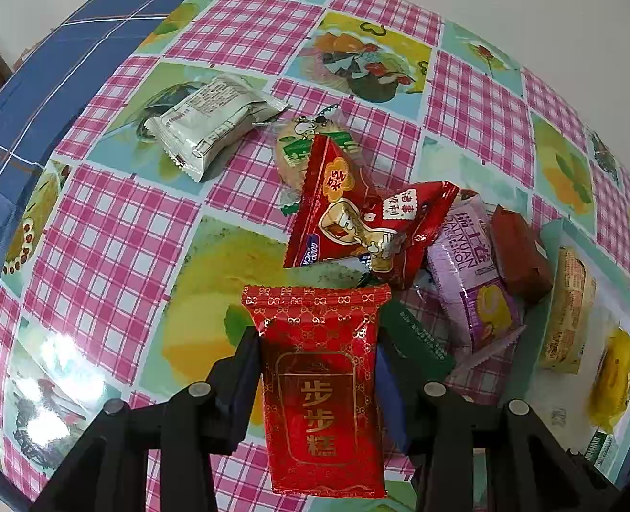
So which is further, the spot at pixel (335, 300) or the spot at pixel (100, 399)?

The spot at pixel (100, 399)

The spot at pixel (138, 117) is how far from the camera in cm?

18.6 cm

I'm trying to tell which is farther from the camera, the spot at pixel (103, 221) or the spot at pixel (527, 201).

The spot at pixel (527, 201)

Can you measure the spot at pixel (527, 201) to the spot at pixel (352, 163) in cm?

18.8 cm

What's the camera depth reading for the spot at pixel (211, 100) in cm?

17.6 cm

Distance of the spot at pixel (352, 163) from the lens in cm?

13.7 cm

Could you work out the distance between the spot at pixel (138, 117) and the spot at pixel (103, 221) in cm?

9.1 cm

